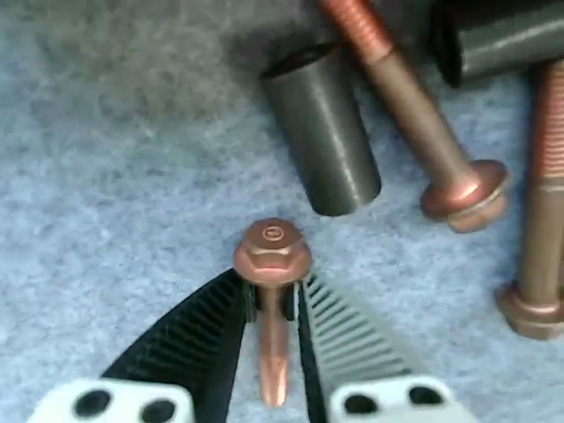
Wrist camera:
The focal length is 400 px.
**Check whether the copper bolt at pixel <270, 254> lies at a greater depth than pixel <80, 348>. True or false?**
False

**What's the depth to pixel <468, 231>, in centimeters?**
Approximately 9.9 centimeters

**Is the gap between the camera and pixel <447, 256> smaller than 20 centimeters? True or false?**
True

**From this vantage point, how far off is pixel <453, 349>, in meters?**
Approximately 0.133 meters

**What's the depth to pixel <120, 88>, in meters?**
Approximately 0.084 meters

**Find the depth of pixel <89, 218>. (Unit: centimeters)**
Approximately 10.0 centimeters

